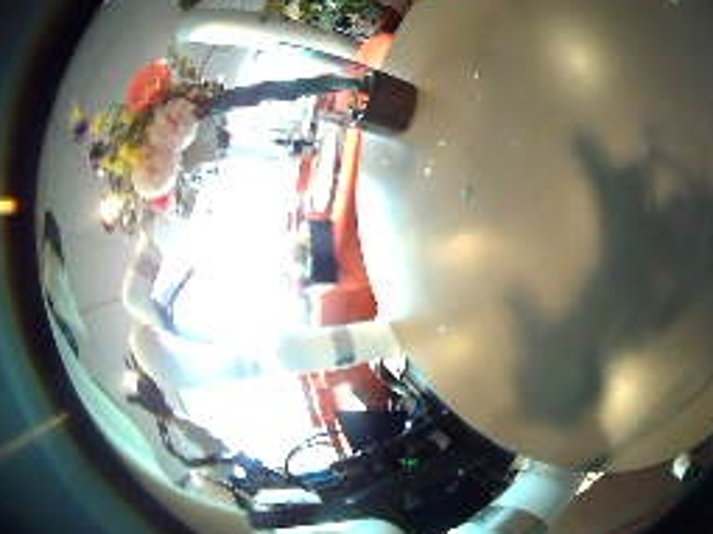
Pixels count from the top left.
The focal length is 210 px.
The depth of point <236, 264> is 473 cm.
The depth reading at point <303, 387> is 421 cm.
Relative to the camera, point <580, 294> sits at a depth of 11 cm.
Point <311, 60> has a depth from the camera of 22 cm.
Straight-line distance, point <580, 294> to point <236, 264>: 548 cm.
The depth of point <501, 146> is 15 cm.
